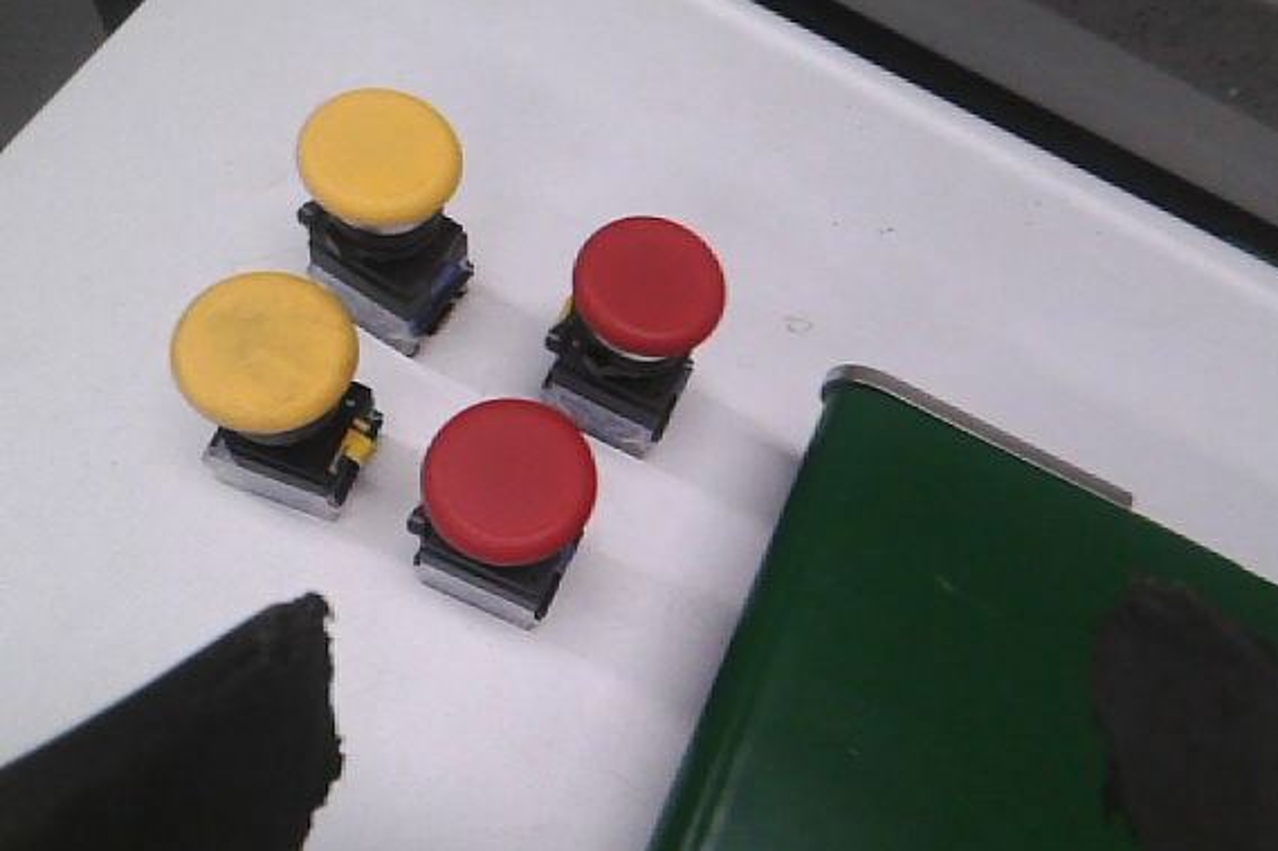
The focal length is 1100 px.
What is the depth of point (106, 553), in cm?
28.5
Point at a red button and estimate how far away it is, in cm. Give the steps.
Location: (506, 477)
Edges: (423, 482), (596, 482)
Size in pixels = 596 - 423 = 173 px
True size ~ 3.7 cm
Distance from the camera = focal length * true size / size in pixels = 1100 * 3.7 / 173 = 23.5 cm
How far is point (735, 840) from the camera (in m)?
0.226
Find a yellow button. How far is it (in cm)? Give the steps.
Location: (266, 342)
Edges: (265, 272), (265, 434)
Size in pixels = 434 - 272 = 162 px
True size ~ 3.7 cm
Distance from the camera = focal length * true size / size in pixels = 1100 * 3.7 / 162 = 25.1 cm
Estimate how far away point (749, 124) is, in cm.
38.3
